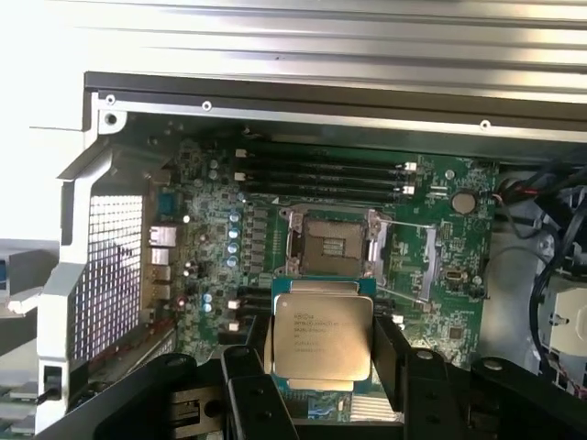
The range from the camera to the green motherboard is 339mm.
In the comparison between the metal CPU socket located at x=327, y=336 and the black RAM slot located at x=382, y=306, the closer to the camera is the metal CPU socket.
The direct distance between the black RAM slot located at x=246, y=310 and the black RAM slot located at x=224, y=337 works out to 37mm.
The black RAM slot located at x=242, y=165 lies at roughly 325mm from the camera.
